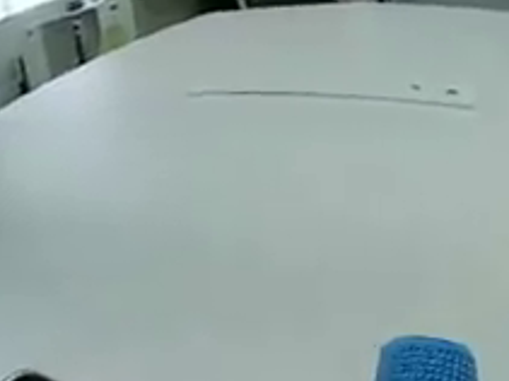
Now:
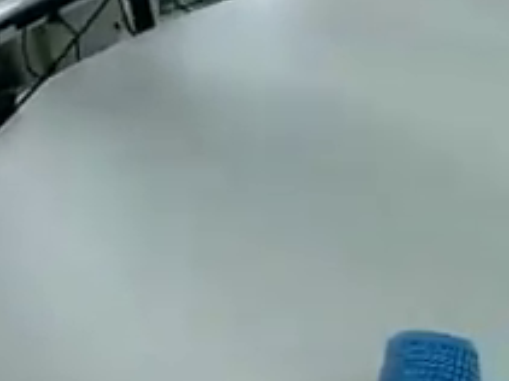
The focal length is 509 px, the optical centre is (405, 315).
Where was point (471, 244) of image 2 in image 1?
[56, 276]
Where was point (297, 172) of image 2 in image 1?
out of view
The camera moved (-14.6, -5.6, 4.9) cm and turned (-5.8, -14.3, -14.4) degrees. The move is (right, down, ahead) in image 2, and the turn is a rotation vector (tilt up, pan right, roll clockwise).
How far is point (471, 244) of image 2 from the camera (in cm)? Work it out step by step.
Same point in image 1: (56, 276)
Lens distortion: too large to triangulate
Depth ≈ 21.9 cm
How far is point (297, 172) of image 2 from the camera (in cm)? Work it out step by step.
Same point in image 1: out of view, so can't triangulate
Depth ≈ 26.2 cm
